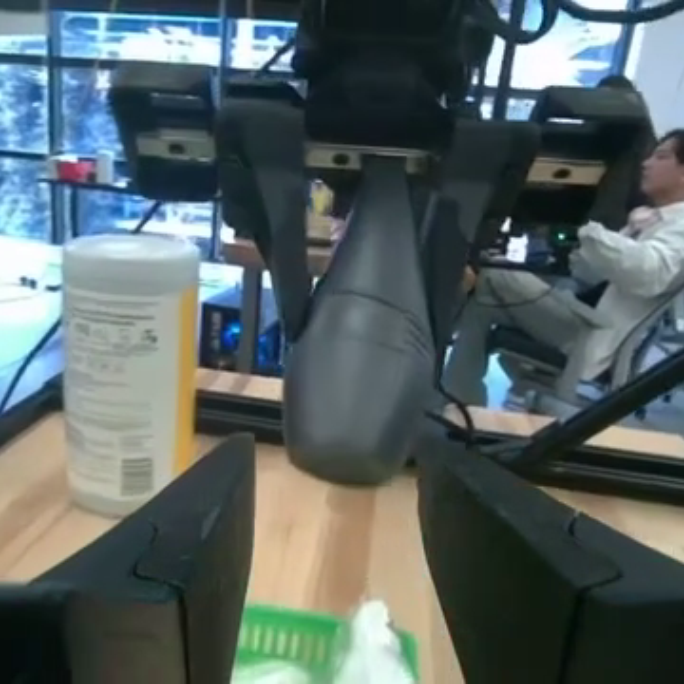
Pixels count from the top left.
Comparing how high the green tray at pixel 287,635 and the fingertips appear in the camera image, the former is lower.
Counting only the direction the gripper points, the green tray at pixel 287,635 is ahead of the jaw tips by 160 millimetres.
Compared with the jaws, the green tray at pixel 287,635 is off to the left.
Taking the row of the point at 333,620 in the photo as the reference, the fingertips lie above it.
